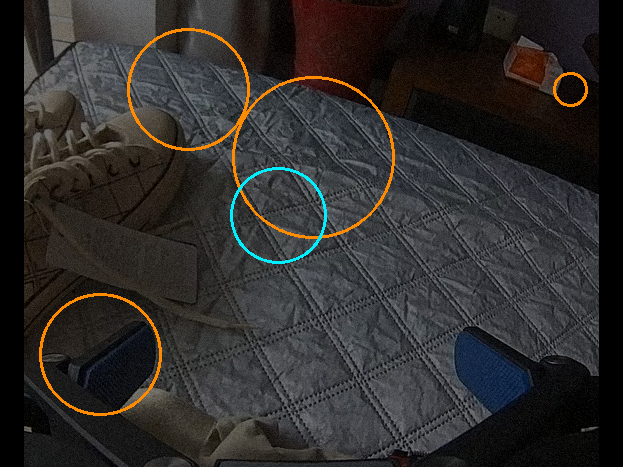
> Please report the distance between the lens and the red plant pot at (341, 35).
0.868 m
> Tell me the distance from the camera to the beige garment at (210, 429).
0.187 m
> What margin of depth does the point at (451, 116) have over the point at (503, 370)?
0.799 m
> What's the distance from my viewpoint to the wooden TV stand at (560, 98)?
0.952 m
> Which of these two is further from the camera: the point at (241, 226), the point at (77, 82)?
the point at (77, 82)
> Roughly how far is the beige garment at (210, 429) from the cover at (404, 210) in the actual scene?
0.271 m
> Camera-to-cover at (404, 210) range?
0.404 m
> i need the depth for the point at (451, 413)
0.286 m
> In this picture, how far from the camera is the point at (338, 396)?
0.285 m
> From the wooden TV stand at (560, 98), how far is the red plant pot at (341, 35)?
0.536 m
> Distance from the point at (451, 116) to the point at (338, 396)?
0.756 m
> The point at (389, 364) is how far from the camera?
0.306 m
